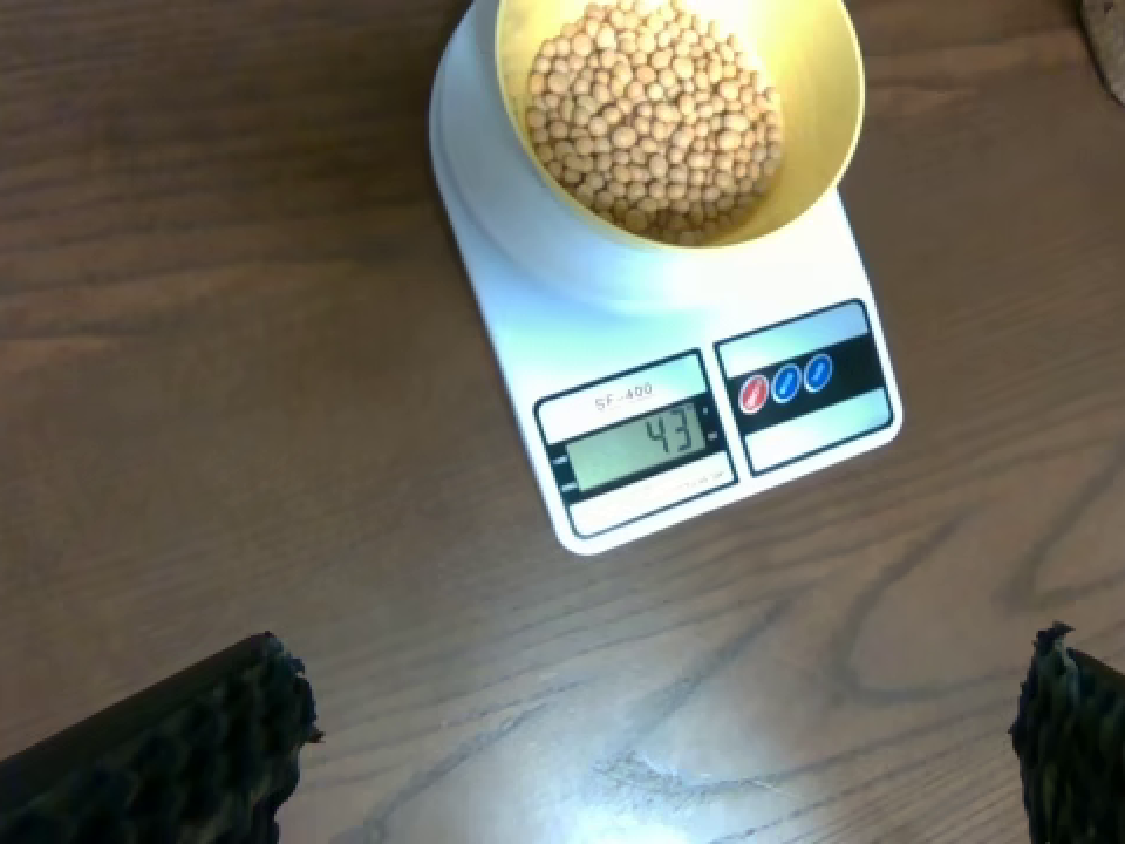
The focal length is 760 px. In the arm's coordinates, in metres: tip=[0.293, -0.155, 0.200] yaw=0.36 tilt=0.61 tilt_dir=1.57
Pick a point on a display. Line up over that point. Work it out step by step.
Display: pixel (659, 437)
Going straight down, the gripper lands at: (539, 567)
Error right in the image ≈ 0.042 m
Error up in the image ≈ 0.050 m
Image right, in the arm's axes = (cos(yaw), sin(yaw)) = (cos(0.36), sin(0.36)) = (0.936, 0.352)
Image up, in the arm's axes = (-sin(yaw), cos(yaw)) = (-0.352, 0.936)
Move = error right × image right + error up × image up = 0.042 × (0.936, 0.352) + 0.050 × (-0.352, 0.936) = (0.022, 0.062) m
Target = tip + move = (0.293, -0.155) + (0.022, 0.062) = (0.315, -0.093) m
Distance to move = √(0.022² + 0.062²) = 0.066 m
Lined up already (within 0.02 m)? 0.066 ≥ 0.02, so no
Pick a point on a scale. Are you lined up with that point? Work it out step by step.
Scale: pixel (697, 397)
Going straight down, the gripper lands at: (539, 567)
Error right in the image ≈ 0.057 m
Error up in the image ≈ 0.066 m
Image right, in the arm's axes = (cos(yaw), sin(yaw)) = (cos(0.36), sin(0.36)) = (0.936, 0.352)
Image up, in the arm's axes = (-sin(yaw), cos(yaw)) = (-0.352, 0.936)
Move = error right × image right + error up × image up = 0.057 × (0.936, 0.352) + 0.066 × (-0.352, 0.936) = (0.030, 0.082) m
Target = tip + move = (0.293, -0.155) + (0.030, 0.082) = (0.323, -0.073) m
Distance to move = √(0.030² + 0.082²) = 0.087 m
Lined up (within 0.02 m)? 0.087 ≥ 0.02, so no
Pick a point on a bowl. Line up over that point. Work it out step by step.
Bowl: pixel (812, 48)
Going straight down, the gripper lands at: (539, 567)
Error right in the image ≈ 0.084 m
Error up in the image ≈ 0.182 m
Image right, in the arm's axes = (cos(yaw), sin(yaw)) = (cos(0.36), sin(0.36)) = (0.936, 0.352)
Image up, in the arm's axes = (-sin(yaw), cos(yaw)) = (-0.352, 0.936)
Move = error right × image right + error up × image up = 0.084 × (0.936, 0.352) + 0.182 × (-0.352, 0.936) = (0.015, 0.200) m
Target = tip + move = (0.293, -0.155) + (0.015, 0.200) = (0.308, 0.045) m
Distance to move = √(0.015² + 0.200²) = 0.201 m
Lined up already (within 0.02 m)? 0.201 ≥ 0.02, so no
